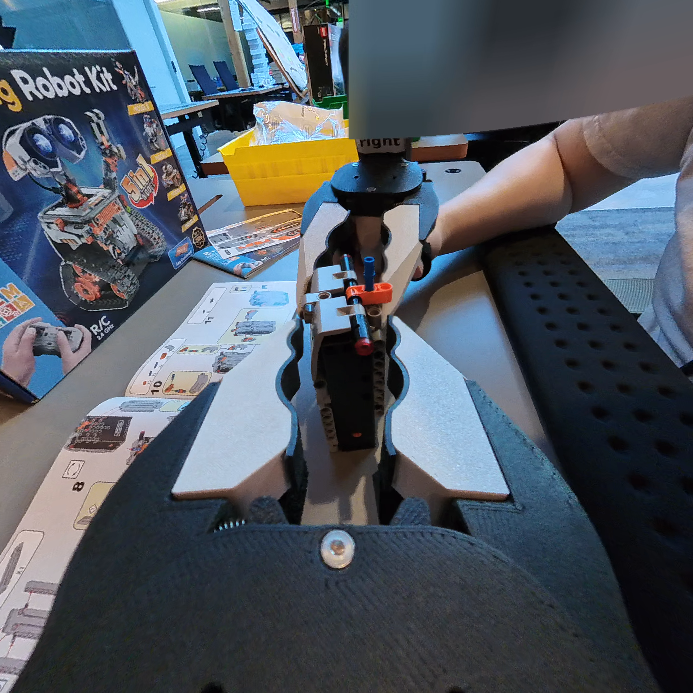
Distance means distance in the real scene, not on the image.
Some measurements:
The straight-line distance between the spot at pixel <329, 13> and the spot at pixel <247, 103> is 161 cm.
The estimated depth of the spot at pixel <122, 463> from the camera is 19 cm.
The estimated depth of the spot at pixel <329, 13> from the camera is 383 cm.
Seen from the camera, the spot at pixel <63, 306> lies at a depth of 27 cm.
